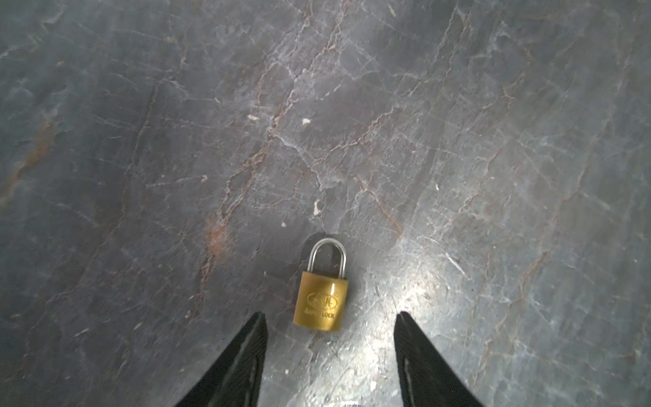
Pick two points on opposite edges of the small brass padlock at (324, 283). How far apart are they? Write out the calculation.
Real size ≈ 2.5 cm
Opposite edges: (300, 279), (348, 288)
Size in the image = √((348 - 300)² + (288 - 279)²) = 49 px
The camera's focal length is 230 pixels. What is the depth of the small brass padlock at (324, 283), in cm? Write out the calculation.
Depth = focal length × real size / size in the image = 230 × 2.5 / 49 = 11.7 cm
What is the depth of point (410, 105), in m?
0.138
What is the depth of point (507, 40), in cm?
14.8
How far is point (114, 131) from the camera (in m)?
0.121
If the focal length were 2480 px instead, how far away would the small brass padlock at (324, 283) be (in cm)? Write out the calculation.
Depth = focal length × real size / size in the image = 2480 × 2.5 / 49 = 126.5 cm
